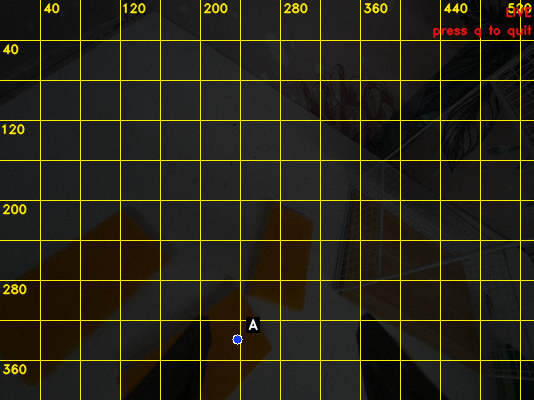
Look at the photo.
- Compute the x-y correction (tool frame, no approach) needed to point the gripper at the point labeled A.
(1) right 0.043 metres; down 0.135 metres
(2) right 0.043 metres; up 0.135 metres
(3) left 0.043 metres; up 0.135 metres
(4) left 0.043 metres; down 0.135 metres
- 4
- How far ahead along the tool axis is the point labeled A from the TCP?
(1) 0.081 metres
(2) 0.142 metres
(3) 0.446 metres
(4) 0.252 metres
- 1
